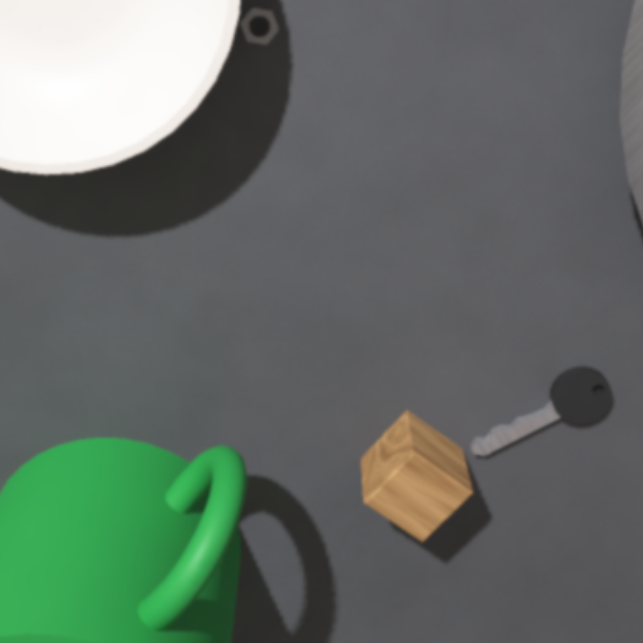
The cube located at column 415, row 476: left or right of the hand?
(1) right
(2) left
1

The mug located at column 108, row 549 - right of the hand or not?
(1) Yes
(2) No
2

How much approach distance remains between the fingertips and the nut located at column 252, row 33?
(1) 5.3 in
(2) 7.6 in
2

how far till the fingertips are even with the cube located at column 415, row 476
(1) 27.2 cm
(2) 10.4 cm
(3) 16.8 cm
3

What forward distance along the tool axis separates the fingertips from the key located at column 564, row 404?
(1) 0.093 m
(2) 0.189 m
2

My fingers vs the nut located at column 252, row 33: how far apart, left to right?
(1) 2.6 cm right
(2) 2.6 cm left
2

